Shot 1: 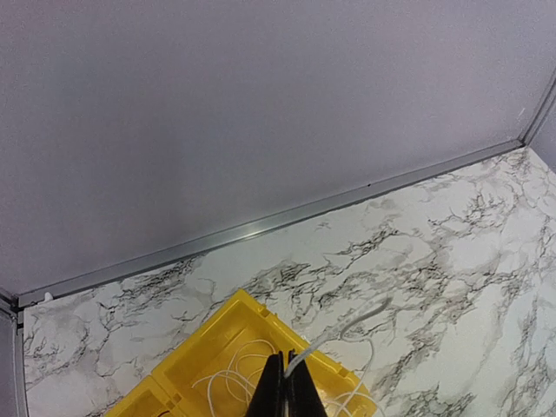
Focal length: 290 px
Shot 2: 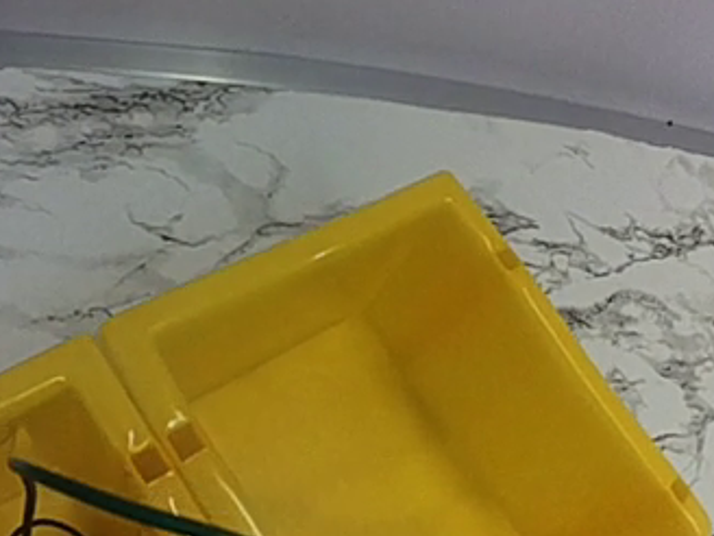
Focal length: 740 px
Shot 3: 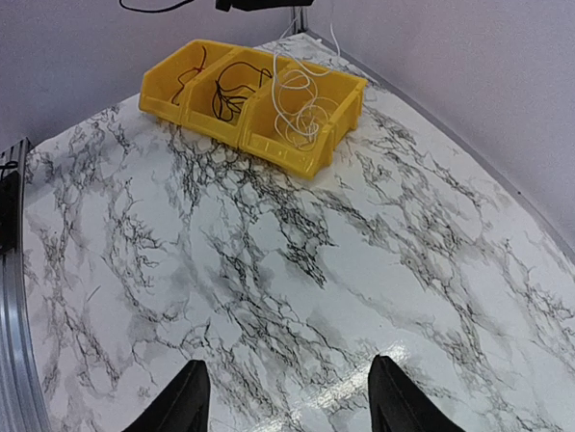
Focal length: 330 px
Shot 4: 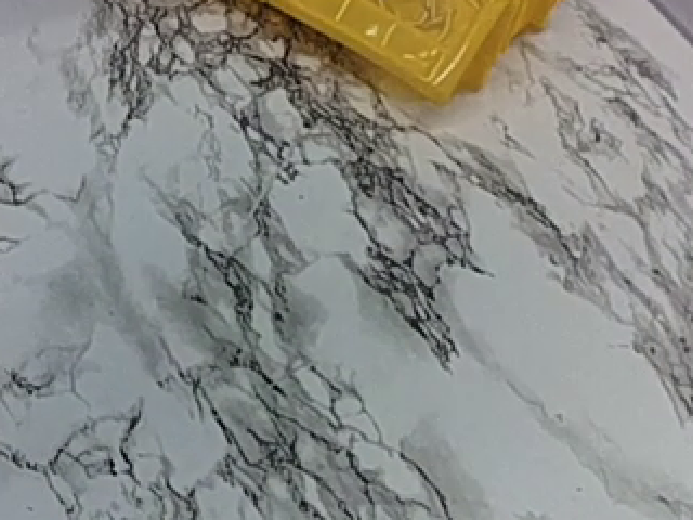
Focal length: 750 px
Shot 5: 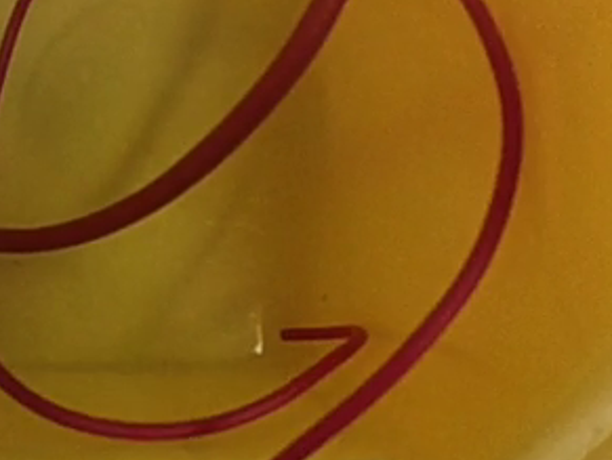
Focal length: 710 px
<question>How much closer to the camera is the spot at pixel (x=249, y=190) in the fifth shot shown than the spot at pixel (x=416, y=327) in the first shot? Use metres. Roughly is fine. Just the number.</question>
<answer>0.20</answer>
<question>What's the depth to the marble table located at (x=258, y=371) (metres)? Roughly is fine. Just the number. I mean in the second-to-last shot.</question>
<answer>0.31</answer>
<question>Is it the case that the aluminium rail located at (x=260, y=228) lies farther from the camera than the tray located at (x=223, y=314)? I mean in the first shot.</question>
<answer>Yes</answer>
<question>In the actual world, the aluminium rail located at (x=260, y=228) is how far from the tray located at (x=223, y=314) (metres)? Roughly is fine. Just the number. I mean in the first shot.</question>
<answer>0.17</answer>
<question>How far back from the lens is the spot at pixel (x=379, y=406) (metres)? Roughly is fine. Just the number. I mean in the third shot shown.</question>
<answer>0.08</answer>
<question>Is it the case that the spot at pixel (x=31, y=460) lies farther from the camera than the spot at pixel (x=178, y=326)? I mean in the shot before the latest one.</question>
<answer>No</answer>
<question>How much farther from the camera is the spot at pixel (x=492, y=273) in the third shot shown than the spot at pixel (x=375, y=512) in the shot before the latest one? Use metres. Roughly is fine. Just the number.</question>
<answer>0.08</answer>
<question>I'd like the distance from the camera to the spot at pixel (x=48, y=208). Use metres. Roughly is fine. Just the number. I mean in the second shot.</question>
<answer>0.26</answer>
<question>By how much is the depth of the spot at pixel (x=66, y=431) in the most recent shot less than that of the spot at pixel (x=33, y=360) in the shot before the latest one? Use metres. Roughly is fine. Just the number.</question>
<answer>0.22</answer>
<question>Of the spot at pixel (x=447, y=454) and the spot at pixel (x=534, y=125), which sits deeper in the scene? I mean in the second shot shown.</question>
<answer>spot at pixel (x=534, y=125)</answer>
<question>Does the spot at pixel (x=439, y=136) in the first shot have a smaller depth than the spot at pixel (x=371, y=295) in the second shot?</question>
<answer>No</answer>
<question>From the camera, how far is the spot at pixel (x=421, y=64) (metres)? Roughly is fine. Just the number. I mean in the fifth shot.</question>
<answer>0.08</answer>
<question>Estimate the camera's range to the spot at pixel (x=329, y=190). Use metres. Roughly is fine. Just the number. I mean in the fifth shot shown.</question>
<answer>0.11</answer>
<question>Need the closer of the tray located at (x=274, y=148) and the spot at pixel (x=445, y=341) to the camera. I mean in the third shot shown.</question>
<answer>spot at pixel (x=445, y=341)</answer>
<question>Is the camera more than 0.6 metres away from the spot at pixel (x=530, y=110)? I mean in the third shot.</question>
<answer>No</answer>
